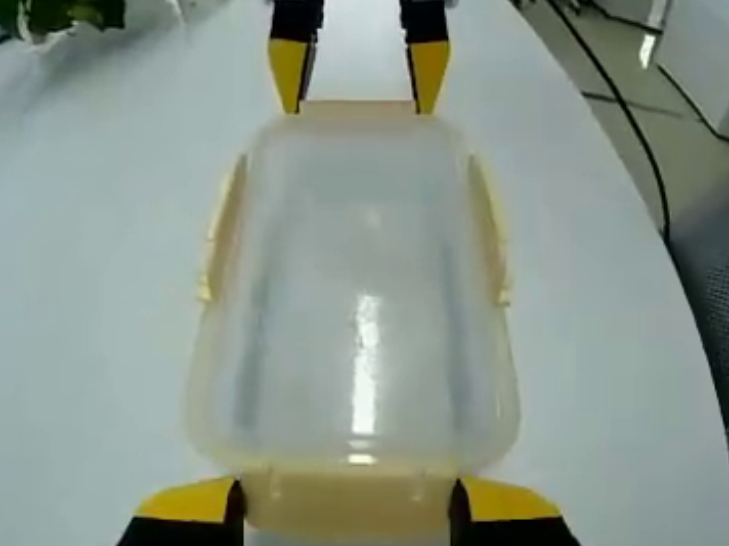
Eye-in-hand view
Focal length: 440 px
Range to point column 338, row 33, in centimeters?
44.8 cm
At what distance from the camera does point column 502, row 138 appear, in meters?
0.325 m
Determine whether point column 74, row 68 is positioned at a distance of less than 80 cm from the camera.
yes
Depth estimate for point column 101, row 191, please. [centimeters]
29.9 cm
